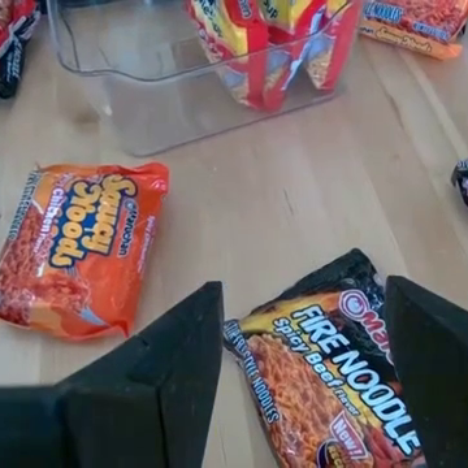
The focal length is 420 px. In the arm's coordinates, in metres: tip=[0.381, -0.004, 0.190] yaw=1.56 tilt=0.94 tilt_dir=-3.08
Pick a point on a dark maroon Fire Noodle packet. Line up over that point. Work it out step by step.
Dark maroon Fire Noodle packet: pixel (330, 382)
Where the gripper would land: (301, 416)
Offset right in the image ≈ 0.018 m
Offset up in the image ≈ 0.017 m
Image right, in the arm's axes = (cos(yaw), sin(yaw)) = (cos(1.56), sin(1.56)) = (0.011, 1.000)
Image up, in the arm's axes = (-sin(yaw), cos(yaw)) = (-1.000, 0.011)
Move = offset right × image right + offset up × image up = 0.018 × (0.011, 1.000) + 0.017 × (-1.000, 0.011) = (-0.017, 0.018) m
Goal = tip + move = (0.381, -0.004) + (-0.017, 0.018) = (0.364, 0.014) m
Distance to move = √((-0.017)² + 0.018²) = 0.025 m
Lined up to begin with (within 0.02 m)? 0.025 ≥ 0.02, so no
